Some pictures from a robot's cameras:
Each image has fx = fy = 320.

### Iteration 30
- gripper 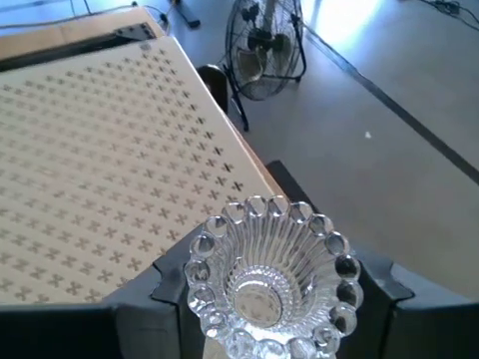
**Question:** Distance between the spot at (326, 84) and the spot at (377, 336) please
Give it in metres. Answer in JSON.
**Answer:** {"value_m": 1.96}


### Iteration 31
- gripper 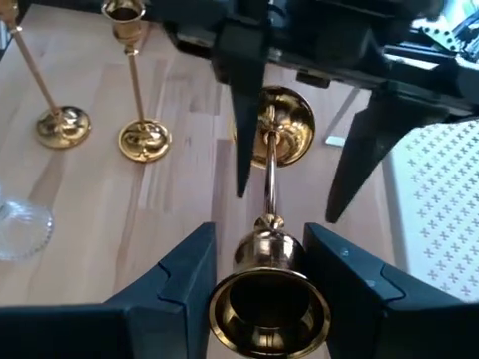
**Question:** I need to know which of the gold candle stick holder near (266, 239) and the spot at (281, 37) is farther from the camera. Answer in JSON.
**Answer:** {"value": "spot at (281, 37)"}

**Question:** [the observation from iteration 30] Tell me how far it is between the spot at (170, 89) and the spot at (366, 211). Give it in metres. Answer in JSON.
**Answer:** {"value_m": 1.28}

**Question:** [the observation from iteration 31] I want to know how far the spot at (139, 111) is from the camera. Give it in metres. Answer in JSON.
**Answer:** {"value_m": 0.37}

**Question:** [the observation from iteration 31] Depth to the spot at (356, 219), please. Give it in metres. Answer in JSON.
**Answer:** {"value_m": 0.43}

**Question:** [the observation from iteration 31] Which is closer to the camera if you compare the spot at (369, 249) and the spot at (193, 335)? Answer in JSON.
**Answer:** {"value": "spot at (193, 335)"}

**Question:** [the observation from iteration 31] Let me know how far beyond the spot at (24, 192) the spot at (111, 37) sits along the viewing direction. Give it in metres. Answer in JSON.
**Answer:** {"value_m": 0.14}

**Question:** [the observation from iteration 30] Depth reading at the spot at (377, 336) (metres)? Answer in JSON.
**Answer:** {"value_m": 0.06}

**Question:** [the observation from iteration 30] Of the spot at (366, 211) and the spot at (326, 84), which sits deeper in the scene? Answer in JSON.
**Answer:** {"value": "spot at (326, 84)"}

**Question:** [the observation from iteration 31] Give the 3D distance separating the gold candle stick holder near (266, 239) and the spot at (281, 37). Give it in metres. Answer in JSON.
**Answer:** {"value_m": 0.11}

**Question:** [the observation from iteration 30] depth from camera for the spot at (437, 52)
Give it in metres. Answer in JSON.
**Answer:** {"value_m": 2.10}

